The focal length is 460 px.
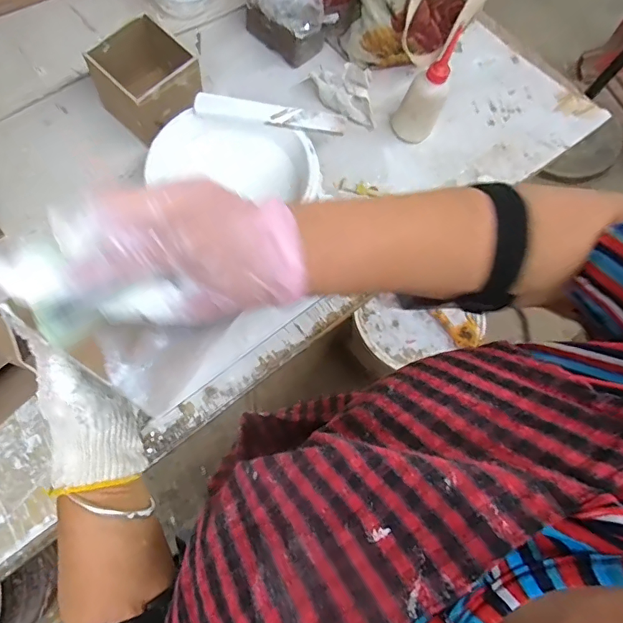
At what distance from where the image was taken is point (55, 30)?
72.6 centimetres

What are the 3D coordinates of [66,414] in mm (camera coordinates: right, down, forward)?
(-147, 62, 261)

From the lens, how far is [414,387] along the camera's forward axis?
0.261 meters

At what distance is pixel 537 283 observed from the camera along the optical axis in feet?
0.971

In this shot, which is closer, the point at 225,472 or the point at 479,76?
the point at 225,472

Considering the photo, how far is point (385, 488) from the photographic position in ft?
0.673

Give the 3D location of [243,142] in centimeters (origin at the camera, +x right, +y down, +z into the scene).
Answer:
(-9.7, -23.3, 63.5)

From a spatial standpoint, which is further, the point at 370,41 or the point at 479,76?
the point at 479,76

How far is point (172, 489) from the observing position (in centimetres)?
116.4

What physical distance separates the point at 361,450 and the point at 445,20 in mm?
736

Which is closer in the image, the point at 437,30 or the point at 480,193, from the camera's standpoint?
the point at 480,193

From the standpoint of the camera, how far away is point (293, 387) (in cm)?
132.1

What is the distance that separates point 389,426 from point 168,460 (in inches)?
41.76

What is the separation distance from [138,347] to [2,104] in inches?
25.30

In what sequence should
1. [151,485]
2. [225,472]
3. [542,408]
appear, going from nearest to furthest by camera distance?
[542,408], [225,472], [151,485]

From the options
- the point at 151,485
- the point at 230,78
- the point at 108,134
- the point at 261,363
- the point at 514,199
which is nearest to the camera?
the point at 514,199

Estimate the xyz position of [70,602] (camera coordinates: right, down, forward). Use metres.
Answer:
(-0.144, 0.174, 0.259)

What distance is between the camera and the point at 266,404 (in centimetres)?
130.1

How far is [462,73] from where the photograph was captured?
82.4 cm

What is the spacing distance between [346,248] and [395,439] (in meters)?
0.108

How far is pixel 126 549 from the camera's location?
27.4cm

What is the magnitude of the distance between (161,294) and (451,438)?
0.163 metres

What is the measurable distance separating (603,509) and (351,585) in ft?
0.301
